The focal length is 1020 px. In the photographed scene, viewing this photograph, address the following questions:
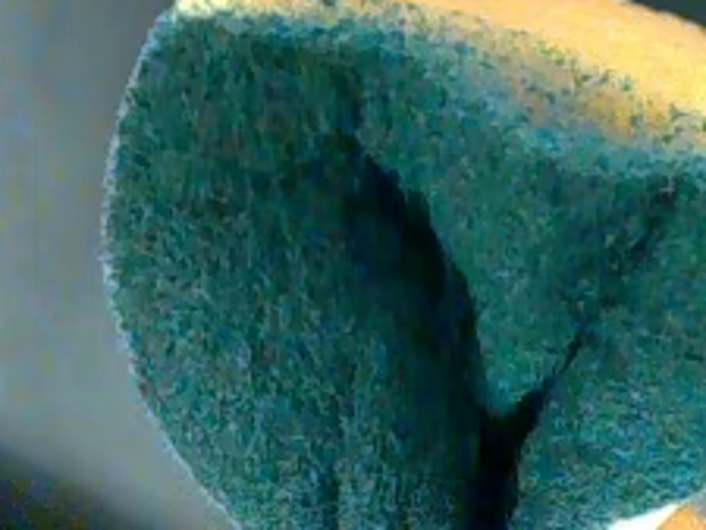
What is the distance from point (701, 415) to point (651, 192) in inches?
0.70

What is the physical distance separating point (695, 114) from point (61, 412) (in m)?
0.189

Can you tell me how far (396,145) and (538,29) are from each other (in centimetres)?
1.5

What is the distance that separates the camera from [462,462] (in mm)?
88

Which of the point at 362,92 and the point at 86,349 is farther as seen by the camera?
the point at 86,349

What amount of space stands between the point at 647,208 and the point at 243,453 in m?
0.044

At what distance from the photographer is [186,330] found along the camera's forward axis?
3.72 inches

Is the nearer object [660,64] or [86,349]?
[660,64]

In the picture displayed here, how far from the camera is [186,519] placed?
23.0 cm

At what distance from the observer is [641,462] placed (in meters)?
0.080

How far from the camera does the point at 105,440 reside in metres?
0.231

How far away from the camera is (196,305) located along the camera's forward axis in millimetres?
93

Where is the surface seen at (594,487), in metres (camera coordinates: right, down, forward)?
(0.020, 0.018, 0.082)

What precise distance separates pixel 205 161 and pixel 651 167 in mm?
37

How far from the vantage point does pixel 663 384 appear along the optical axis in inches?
3.02

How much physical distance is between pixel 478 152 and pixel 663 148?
0.046 feet

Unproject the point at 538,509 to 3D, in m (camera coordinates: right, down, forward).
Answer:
(0.016, 0.021, 0.085)

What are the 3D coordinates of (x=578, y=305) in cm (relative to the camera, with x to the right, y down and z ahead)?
(1.8, 0.3, 8.1)

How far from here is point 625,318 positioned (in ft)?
0.256

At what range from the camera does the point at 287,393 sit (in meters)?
0.092
